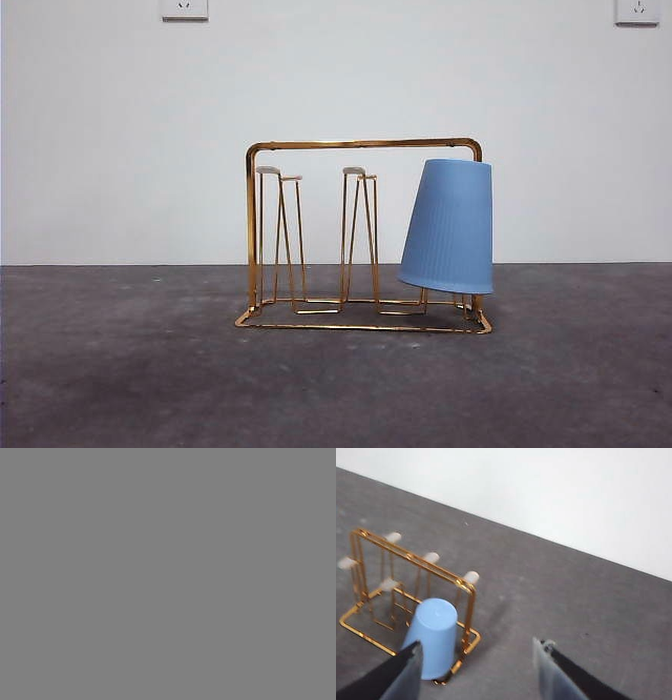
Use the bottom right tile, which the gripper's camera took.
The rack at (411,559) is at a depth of 51.7 cm.
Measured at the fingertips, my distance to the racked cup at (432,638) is 34.1 cm.
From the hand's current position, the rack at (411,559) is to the left.
